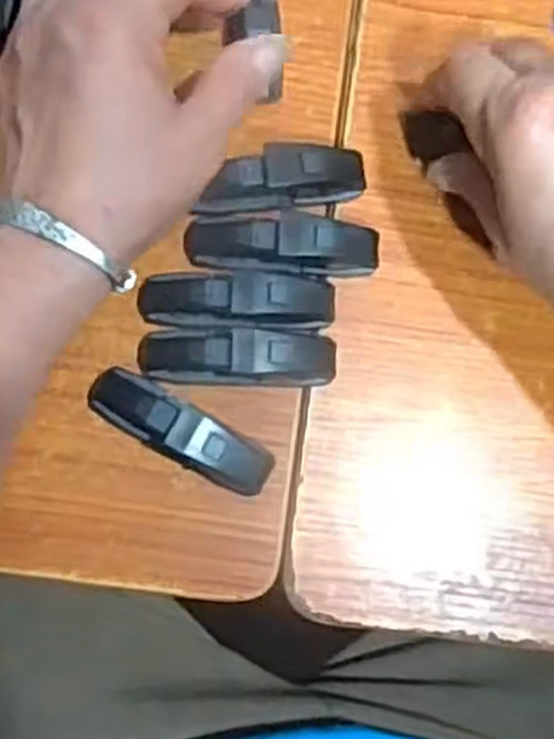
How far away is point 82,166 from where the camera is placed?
0.317m

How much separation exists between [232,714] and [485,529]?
0.157 meters

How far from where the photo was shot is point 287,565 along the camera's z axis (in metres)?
0.379

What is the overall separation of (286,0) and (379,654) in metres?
0.334

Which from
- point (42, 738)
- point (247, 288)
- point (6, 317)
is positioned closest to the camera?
point (6, 317)

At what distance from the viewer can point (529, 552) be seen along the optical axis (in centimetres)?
39.0

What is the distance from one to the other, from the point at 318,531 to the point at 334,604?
3.0cm

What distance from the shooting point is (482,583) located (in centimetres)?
38.7

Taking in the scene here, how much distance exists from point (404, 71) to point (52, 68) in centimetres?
15.5

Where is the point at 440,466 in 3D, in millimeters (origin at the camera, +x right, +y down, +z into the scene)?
(68, 41, 392)

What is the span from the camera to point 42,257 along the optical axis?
318mm

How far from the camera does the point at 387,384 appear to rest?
391 millimetres

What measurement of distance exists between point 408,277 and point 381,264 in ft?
0.042

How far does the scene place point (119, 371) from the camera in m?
0.379

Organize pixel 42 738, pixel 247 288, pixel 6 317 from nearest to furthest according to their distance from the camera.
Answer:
pixel 6 317
pixel 247 288
pixel 42 738

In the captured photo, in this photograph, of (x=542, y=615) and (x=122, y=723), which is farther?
(x=122, y=723)

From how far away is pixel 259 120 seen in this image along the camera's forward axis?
0.400 metres

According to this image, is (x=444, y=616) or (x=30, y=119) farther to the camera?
(x=444, y=616)

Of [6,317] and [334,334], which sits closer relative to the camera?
[6,317]

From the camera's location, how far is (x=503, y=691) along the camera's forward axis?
492 millimetres

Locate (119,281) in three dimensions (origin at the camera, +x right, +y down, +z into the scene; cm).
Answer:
(-5.5, -3.1, 33.4)

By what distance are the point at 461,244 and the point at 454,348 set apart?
0.151ft

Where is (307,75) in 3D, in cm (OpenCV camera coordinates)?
(1.3, -12.4, 40.7)
